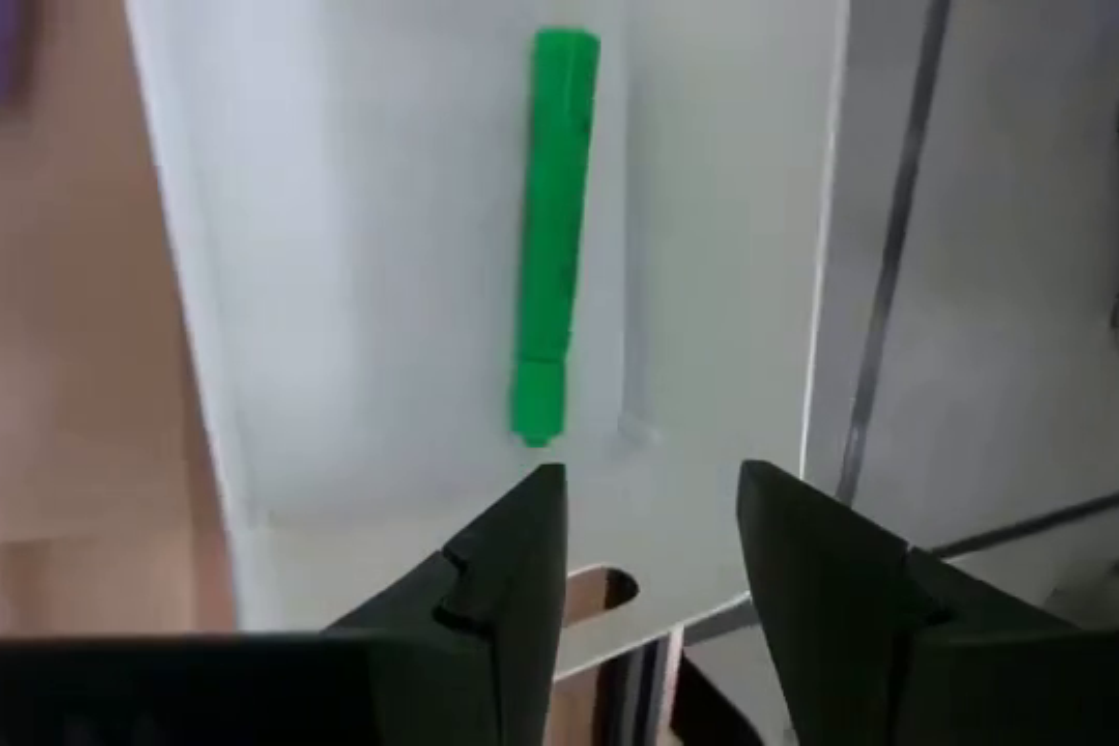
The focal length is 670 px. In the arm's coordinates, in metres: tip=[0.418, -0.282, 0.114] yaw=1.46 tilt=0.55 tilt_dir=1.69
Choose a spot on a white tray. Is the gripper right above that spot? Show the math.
White tray: at (318, 293)
Going straight down, the gripper lands at: (438, 356)
Offset right in the picture ≈ -0.033 m
Offset up in the picture ≈ 0.022 m
Picture right, in the arm's axes = (cos(yaw), sin(yaw)) = (cos(1.46), sin(1.46)) = (0.111, 0.994)
Picture up, in the arm's axes = (-sin(yaw), cos(yaw)) = (-0.994, 0.111)
Move = offset right × picture right + offset up × picture up = -0.033 × (0.111, 0.994) + 0.022 × (-0.994, 0.111) = (-0.026, -0.030) m
New position = tip + move = (0.418, -0.282) + (-0.026, -0.030) = (0.392, -0.312) m
Length of the move = √((-0.026)² + (-0.030)²) = 0.040 m
Lined up (within 0.02 m)? 0.040 ≥ 0.02, so no
